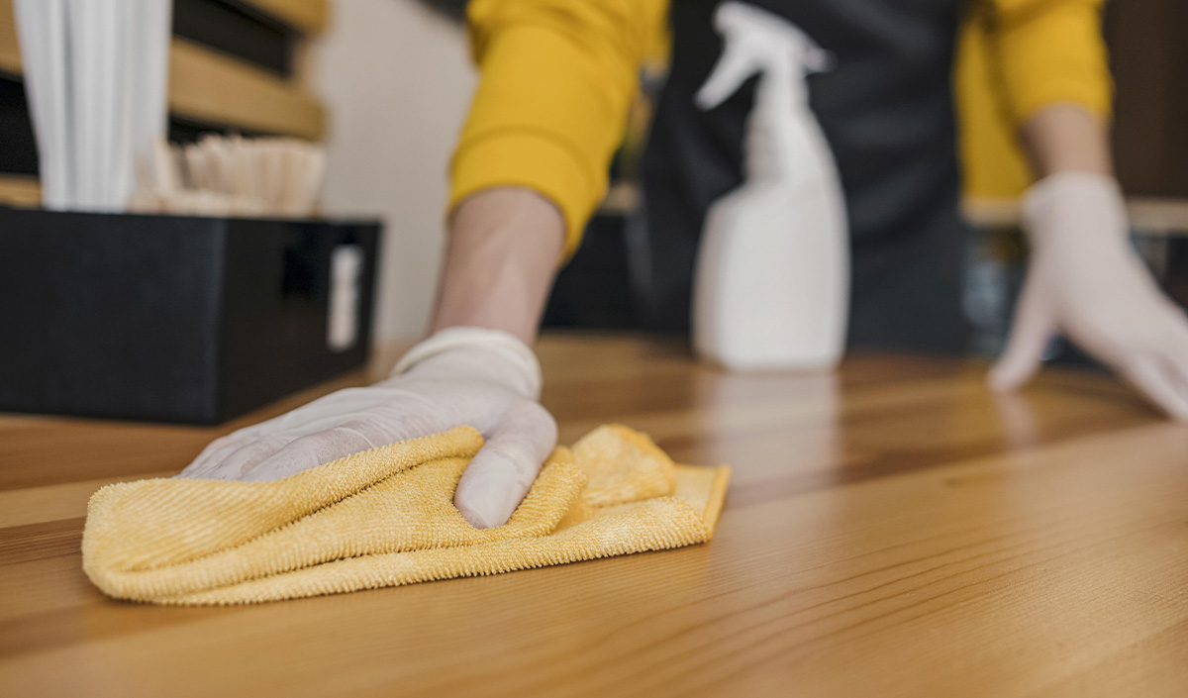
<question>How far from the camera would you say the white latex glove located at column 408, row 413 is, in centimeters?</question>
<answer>about 51.2 centimeters</answer>
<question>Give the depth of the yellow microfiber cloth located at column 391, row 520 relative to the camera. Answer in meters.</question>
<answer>about 0.421 meters</answer>
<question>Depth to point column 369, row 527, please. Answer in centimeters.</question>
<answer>about 41.7 centimeters</answer>
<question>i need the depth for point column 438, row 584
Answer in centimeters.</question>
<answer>about 41.5 centimeters</answer>
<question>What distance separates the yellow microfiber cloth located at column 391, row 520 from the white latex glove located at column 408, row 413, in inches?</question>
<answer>about 3.9 inches</answer>
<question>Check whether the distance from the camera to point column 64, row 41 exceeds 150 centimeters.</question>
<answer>no</answer>
